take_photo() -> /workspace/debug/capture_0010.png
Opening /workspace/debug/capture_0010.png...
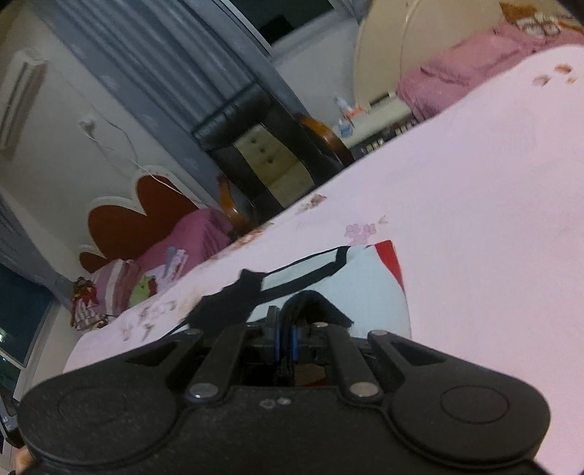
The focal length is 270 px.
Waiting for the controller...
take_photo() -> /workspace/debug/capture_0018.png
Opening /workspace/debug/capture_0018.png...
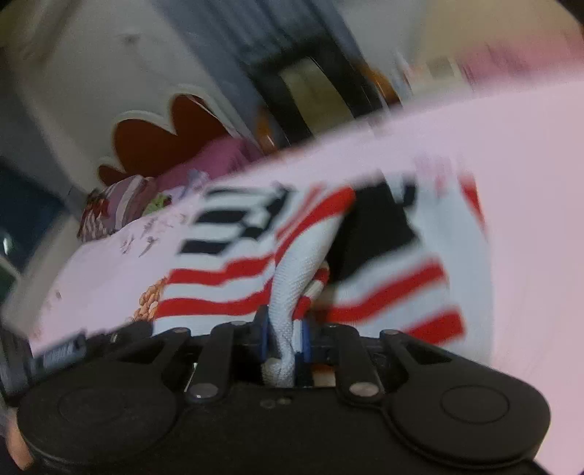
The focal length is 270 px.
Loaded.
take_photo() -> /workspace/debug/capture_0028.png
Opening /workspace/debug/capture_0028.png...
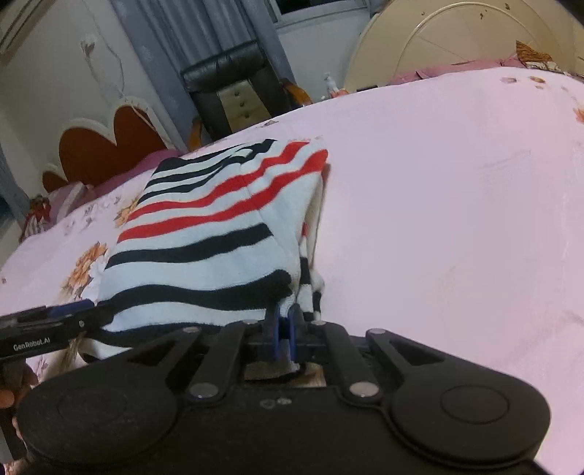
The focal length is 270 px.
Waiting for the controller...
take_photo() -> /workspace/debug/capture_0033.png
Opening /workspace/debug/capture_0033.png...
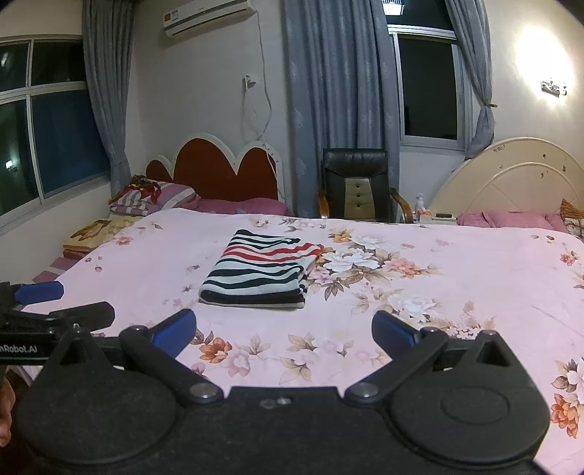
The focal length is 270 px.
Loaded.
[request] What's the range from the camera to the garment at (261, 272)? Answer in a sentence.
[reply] I'd estimate 0.575 metres.
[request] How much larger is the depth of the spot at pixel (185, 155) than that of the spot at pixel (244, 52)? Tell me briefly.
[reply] Estimated 0.457 metres.
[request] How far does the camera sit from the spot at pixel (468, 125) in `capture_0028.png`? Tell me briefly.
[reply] 0.256 metres, roughly.
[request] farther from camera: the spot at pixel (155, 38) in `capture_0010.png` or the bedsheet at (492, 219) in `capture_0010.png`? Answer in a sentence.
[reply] The spot at pixel (155, 38) in `capture_0010.png` is further.
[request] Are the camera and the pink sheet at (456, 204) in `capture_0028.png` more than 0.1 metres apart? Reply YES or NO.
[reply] YES
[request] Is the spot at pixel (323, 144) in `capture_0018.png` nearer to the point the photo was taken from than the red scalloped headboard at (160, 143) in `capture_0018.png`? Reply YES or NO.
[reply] YES
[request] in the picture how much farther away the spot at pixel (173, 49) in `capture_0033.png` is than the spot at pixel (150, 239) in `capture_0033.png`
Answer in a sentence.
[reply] It's 1.023 metres farther away.
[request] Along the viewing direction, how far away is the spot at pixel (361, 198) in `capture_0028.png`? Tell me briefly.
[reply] Roughly 0.233 metres.
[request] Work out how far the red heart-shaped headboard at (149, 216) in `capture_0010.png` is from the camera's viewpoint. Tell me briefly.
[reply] Approximately 1.725 metres.
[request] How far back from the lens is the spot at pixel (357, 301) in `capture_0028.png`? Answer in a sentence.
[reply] That's 0.172 metres.
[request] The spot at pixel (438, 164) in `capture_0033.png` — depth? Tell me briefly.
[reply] About 1.769 metres from the camera.
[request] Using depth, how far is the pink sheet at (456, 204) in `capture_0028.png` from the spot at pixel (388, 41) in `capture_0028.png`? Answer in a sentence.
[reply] My estimate is 1.529 metres.
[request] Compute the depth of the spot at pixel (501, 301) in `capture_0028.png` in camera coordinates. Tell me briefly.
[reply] 0.131 metres.
